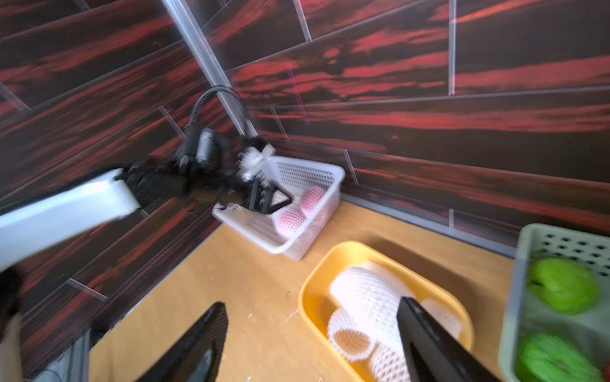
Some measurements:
> How far is the yellow tray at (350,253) from the end of the gripper fingers in cm? Digits only.
36.2
